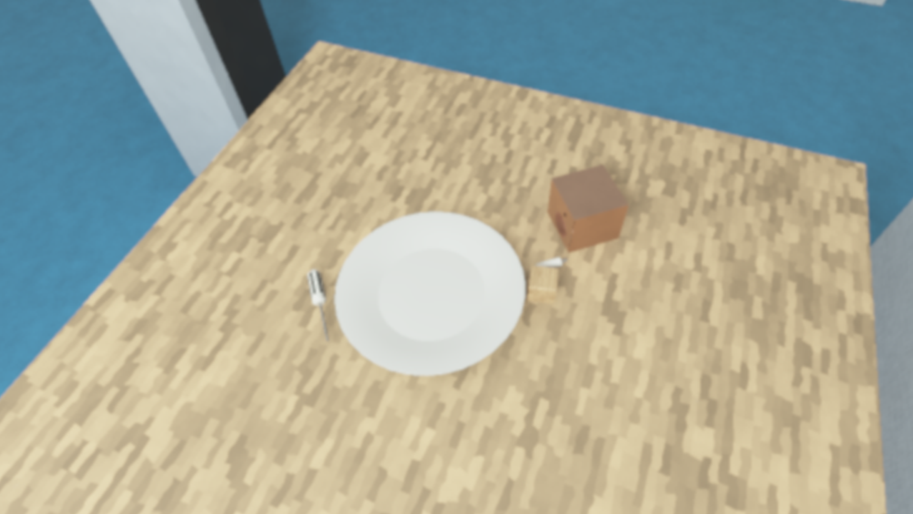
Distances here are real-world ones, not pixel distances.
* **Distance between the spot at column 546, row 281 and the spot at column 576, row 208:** 104 mm
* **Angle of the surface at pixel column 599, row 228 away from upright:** 0 degrees
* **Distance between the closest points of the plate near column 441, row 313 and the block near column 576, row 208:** 74 mm
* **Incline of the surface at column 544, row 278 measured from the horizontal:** 0 degrees
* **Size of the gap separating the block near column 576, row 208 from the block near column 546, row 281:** 51 mm
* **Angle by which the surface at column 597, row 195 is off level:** 0 degrees
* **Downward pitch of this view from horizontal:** 56 degrees
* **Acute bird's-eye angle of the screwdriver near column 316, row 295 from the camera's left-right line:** 72 degrees
